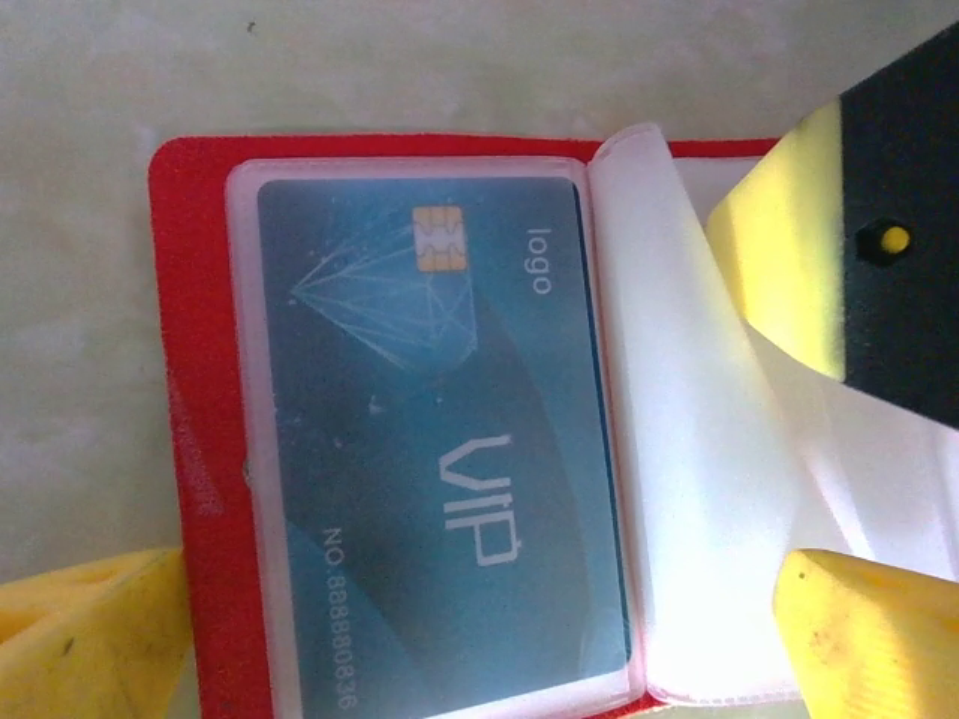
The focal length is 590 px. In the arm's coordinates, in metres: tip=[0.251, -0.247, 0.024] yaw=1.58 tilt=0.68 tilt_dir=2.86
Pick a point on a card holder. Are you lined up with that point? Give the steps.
Card holder: pixel (188, 376)
Spot straight below the gripper: (486, 542)
Offset right in the picture: about -0.047 m
Offset up in the picture: about 0.025 m
Picture right, in the arm's axes = (cos(yaw), sin(yaw)) = (cos(1.58), sin(1.58)) = (-0.009, 1.000)
Picture up, in the arm's axes = (-sin(yaw), cos(yaw)) = (-1.000, -0.009)
Move = offset right * picture right + offset up * picture up = -0.047 * (-0.009, 1.000) + 0.025 * (-1.000, -0.009) = (-0.025, -0.047) m
New position = tip + move = (0.251, -0.247) + (-0.025, -0.047) = (0.226, -0.294) m
Length of the move = sqrt((-0.025)^2 + (-0.047)^2) = 0.053 m
Lined up (within 0.02 m)? 0.053 >= 0.02, so no
